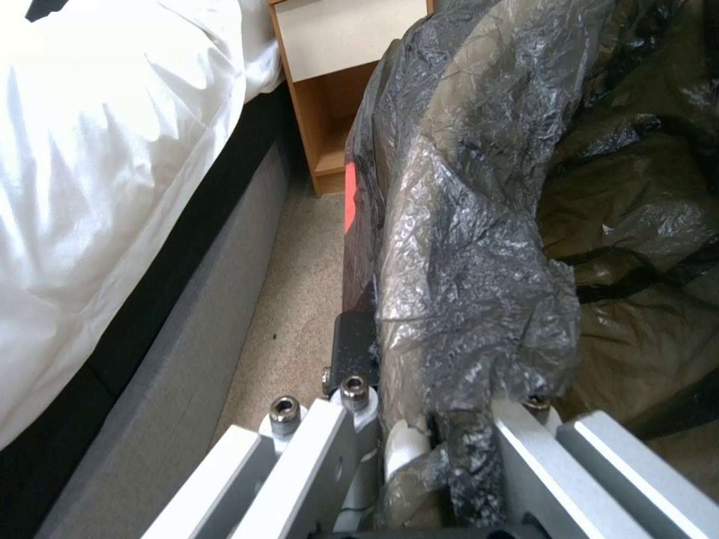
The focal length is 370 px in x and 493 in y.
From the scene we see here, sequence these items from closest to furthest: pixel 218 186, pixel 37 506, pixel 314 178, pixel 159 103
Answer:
pixel 37 506
pixel 159 103
pixel 218 186
pixel 314 178

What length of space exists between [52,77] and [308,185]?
2.264 ft

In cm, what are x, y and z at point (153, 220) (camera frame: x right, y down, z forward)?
(-29.0, -5.8, 51.6)

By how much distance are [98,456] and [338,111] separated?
0.909 meters

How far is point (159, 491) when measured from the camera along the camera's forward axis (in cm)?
54.0

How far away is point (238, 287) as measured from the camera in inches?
28.42

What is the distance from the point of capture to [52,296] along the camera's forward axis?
391mm

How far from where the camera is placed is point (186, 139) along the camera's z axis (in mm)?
545

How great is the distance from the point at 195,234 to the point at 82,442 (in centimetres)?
26.9

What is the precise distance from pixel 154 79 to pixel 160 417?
0.367 metres

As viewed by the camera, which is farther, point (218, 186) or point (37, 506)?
point (218, 186)

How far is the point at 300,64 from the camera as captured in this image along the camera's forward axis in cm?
85.3

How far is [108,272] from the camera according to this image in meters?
0.460

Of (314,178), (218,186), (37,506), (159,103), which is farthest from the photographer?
(314,178)

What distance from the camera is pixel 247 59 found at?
2.492 ft

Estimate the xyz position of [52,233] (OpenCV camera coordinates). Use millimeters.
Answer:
(-329, -34, 389)

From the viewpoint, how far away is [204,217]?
2.046 ft

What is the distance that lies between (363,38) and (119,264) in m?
0.614

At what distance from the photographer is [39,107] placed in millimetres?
391

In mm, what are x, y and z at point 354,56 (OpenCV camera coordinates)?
(-6, -380, 838)

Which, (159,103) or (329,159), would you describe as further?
(329,159)

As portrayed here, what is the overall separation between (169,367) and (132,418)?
0.073 m

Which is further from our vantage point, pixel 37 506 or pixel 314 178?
pixel 314 178
